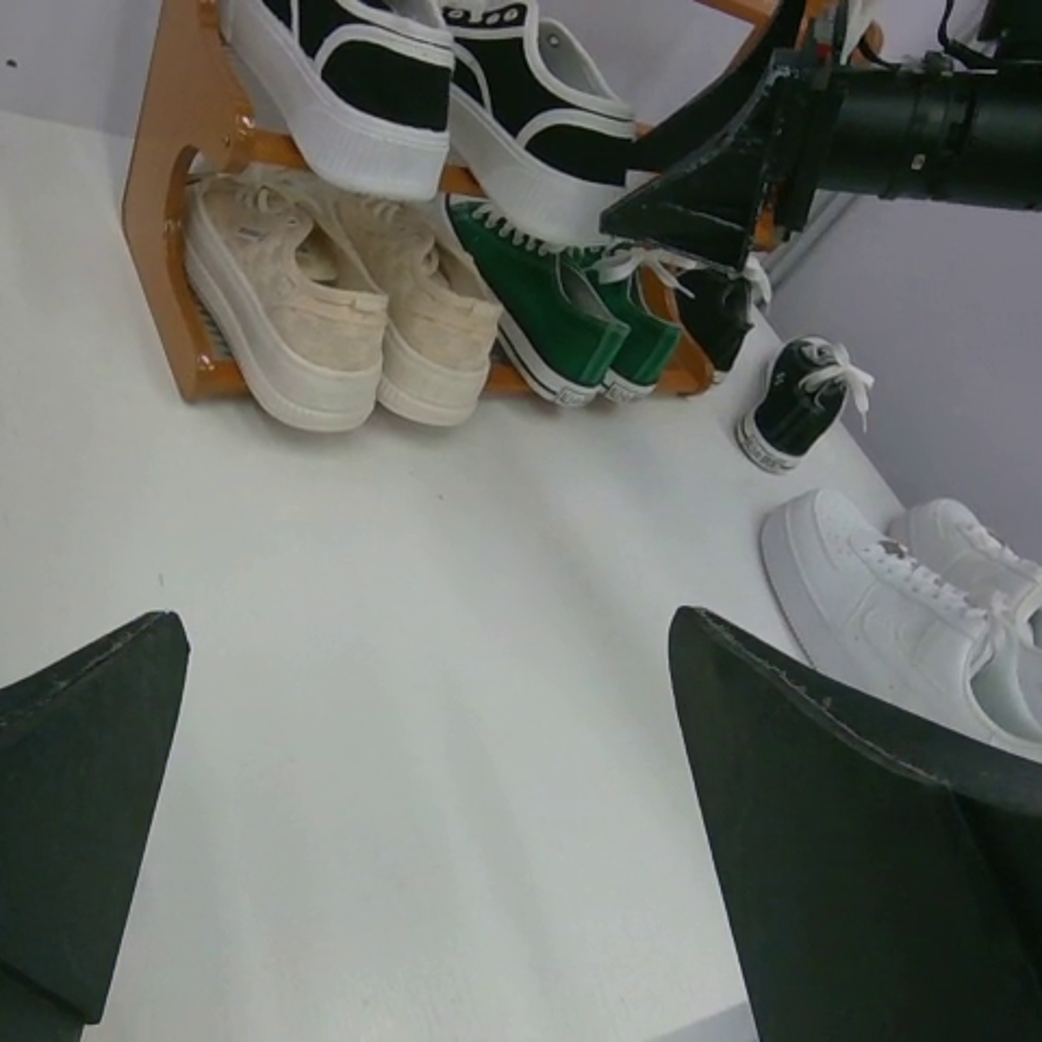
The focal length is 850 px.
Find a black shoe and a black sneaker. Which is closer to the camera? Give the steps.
Black shoe: at (815, 378), depth ≈ 78.9 cm
Black sneaker: at (352, 70), depth ≈ 41.9 cm
Depths: 41.9 < 78.9
Closer to the camera: black sneaker
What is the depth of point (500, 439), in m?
0.642
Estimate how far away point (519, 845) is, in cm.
44.2
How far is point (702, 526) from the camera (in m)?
0.684
